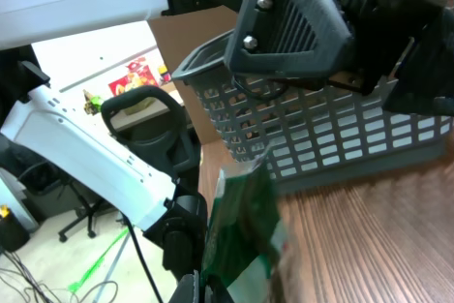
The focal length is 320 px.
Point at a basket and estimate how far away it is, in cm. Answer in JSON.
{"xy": [339, 140], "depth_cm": 50.0}
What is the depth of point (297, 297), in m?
0.400
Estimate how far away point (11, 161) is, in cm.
207.2
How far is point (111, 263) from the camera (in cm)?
205.3
